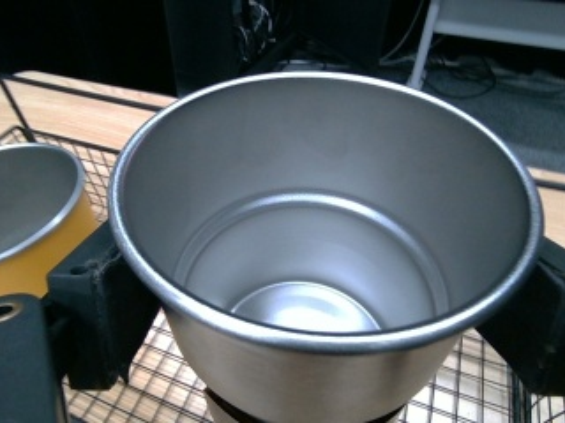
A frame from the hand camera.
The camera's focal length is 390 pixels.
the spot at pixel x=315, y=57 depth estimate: 191 centimeters
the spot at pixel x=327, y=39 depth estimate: 163 centimeters
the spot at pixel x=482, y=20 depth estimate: 141 centimeters
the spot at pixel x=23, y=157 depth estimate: 21 centimeters
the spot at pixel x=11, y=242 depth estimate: 23 centimeters
